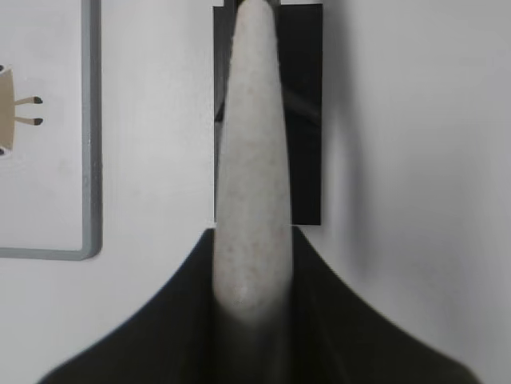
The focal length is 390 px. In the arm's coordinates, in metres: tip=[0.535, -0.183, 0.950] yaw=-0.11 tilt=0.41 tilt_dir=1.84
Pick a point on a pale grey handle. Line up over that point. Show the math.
Pale grey handle: pixel (249, 172)
Going straight down, the gripper lands at: (253, 259)
Gap right in the image ≈ 0.003 m
Gap up in the image ≈ 0.027 m
Image right, in the arm's axes = (cos(yaw), sin(yaw)) = (cos(-0.11), sin(-0.11)) = (0.994, -0.110)
Image up, in the arm's axes = (-sin(yaw), cos(yaw)) = (0.110, 0.994)
Move = gap right · image right + gap up · image up = 0.003 · (0.994, -0.110) + 0.027 · (0.110, 0.994) = (0.006, 0.027) m
Target = tip + move = (0.535, -0.183) + (0.006, 0.027) = (0.541, -0.156) m
Length of the move = √(0.006² + 0.027²) = 0.028 m
Lined up to begin with (within 0.02 m)? 0.028 ≥ 0.02, so no
